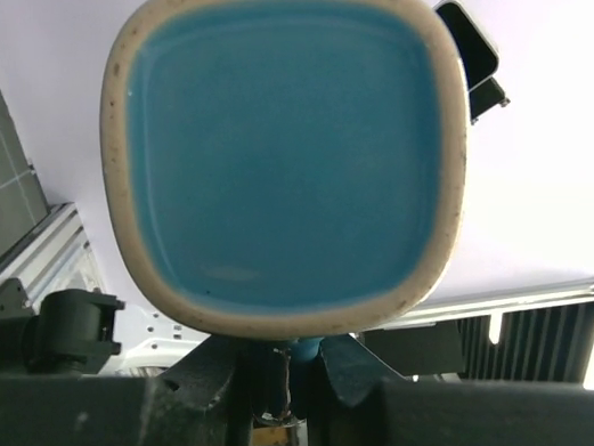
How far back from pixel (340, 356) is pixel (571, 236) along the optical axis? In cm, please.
70.6 cm

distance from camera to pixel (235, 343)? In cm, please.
9.5 cm

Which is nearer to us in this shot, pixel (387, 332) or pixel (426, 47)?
Pixel (426, 47)

